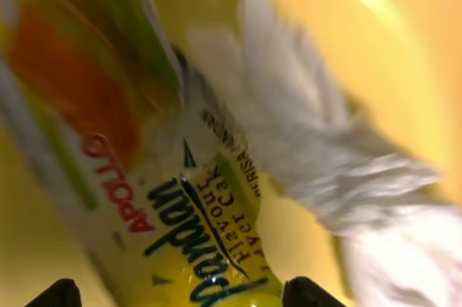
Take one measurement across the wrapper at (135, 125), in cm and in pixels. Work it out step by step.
Physical span: about 5.3 cm
Edges: (43, 183), (203, 83)
Apparent span = sqrt((203 - 43)^2 + (183 - 83)^2) = 189 px
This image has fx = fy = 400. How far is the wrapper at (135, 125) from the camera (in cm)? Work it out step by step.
Distance from the camera = focal length * physical span / apparent span = 400 * 5.3 / 189 = 11.2 cm
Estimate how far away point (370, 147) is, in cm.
12.5
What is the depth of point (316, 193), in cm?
12.3
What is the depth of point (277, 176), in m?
0.125
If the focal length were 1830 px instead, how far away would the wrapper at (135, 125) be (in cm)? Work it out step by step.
Distance from the camera = focal length * physical span / apparent span = 1830 * 5.3 / 189 = 51.3 cm
